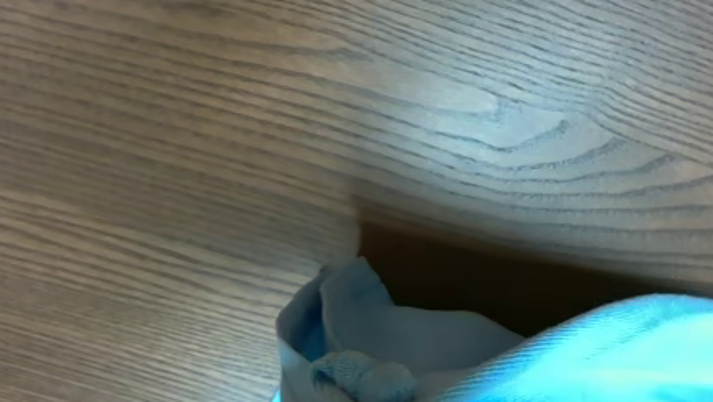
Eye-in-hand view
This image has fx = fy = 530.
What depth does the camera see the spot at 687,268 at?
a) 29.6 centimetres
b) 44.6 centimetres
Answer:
a)
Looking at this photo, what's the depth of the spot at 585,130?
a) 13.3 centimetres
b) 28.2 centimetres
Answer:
b)
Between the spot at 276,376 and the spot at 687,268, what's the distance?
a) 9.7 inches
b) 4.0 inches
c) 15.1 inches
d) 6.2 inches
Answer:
a)
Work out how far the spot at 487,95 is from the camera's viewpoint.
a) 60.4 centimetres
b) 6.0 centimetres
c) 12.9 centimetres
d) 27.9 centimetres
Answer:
d)
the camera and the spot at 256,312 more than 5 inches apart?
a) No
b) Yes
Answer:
b)
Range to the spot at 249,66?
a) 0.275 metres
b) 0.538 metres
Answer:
a)
